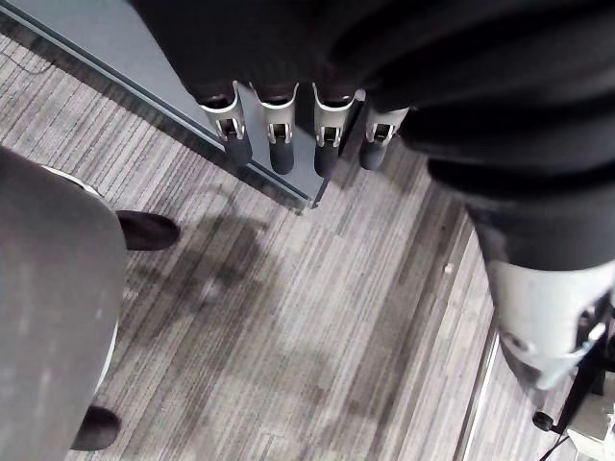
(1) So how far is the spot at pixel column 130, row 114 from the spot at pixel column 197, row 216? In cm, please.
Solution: 21.3
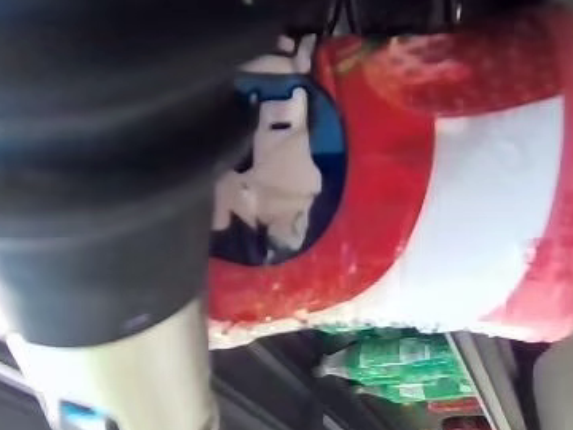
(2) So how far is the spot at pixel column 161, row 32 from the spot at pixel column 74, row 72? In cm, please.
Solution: 1.4
